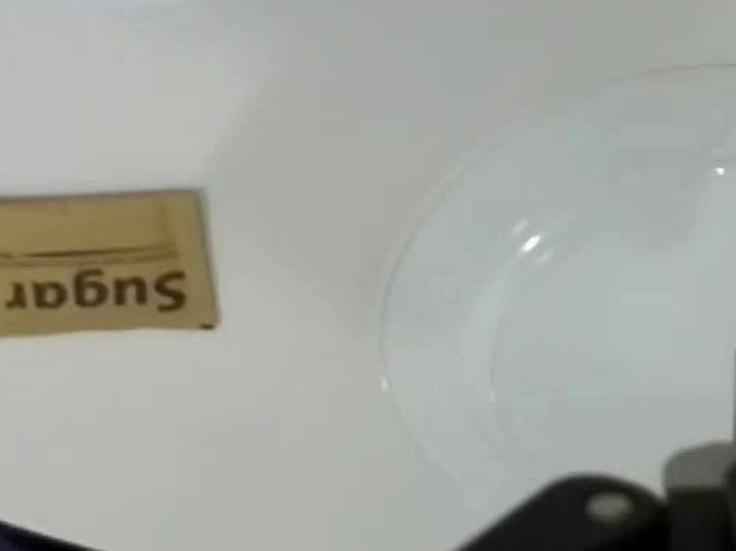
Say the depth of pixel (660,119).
310 millimeters

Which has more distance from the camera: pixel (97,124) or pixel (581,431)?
Pixel (581,431)

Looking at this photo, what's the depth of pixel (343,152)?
322 millimeters

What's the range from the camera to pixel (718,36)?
294 millimeters

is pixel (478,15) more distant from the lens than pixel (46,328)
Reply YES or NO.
NO

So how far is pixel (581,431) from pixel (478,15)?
146 millimeters

